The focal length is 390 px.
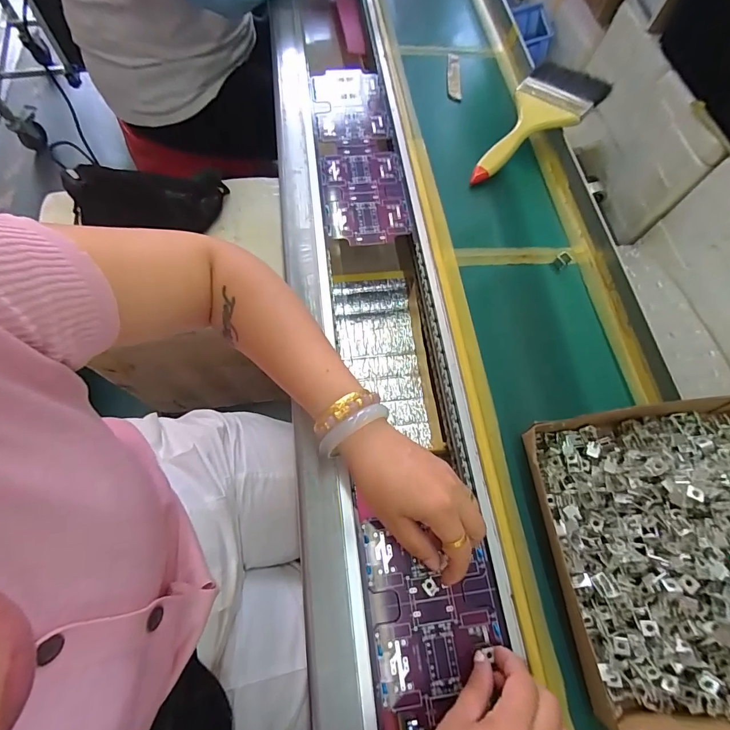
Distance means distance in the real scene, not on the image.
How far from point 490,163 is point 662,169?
24.1 centimetres

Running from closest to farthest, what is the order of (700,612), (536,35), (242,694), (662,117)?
(700,612)
(242,694)
(662,117)
(536,35)

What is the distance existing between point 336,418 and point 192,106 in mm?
853

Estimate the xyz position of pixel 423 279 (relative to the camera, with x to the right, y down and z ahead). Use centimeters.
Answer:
(6.8, -10.0, 45.9)

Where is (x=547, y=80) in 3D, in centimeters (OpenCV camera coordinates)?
(24.1, -37.6, 52.3)

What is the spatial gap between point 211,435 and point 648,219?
0.660m

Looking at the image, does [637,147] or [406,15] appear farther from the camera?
[406,15]

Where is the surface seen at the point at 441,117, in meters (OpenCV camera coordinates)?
(0.110, -0.357, 0.572)

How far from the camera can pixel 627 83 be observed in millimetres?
569

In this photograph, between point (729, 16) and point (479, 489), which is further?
point (729, 16)

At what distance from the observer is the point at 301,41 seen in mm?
642

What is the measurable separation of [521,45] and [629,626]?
0.732m

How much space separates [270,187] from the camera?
2.533ft

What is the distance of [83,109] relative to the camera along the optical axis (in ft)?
4.984

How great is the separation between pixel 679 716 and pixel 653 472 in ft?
0.545

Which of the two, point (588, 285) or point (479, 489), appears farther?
point (588, 285)

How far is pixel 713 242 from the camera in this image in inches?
18.48

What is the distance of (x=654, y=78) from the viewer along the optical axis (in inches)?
20.36

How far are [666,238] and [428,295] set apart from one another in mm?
356

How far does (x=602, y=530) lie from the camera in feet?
1.052

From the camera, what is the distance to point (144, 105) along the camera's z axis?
81.4 centimetres

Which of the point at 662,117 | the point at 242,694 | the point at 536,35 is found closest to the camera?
the point at 242,694

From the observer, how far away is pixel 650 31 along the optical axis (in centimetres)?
51.8
